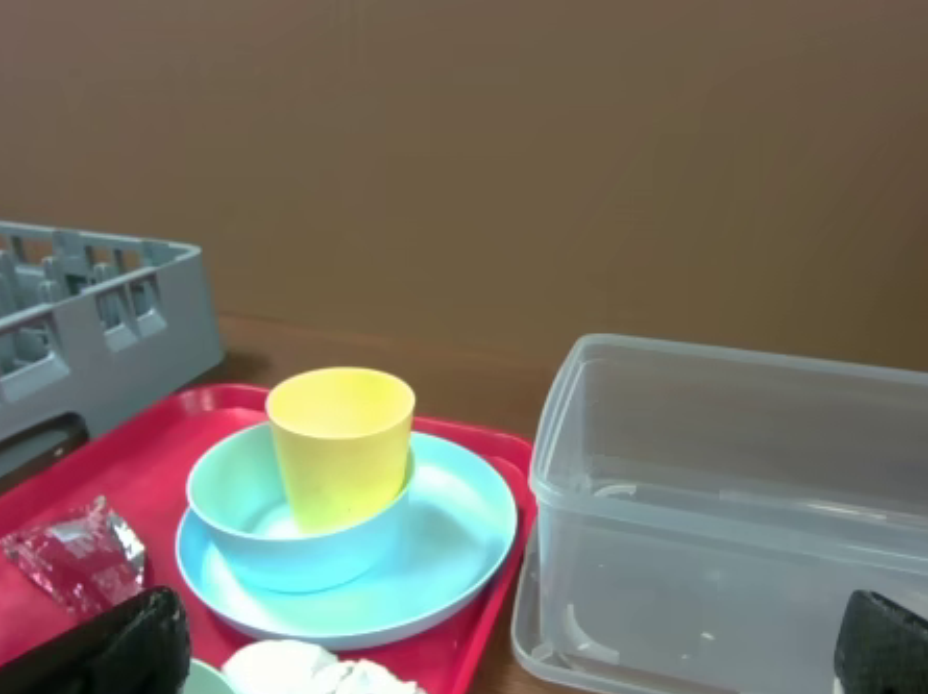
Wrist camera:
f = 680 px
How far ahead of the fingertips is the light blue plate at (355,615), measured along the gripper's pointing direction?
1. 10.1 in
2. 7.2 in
2
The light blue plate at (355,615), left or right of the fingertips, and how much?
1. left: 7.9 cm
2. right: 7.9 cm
1
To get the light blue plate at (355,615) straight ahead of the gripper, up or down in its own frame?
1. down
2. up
1
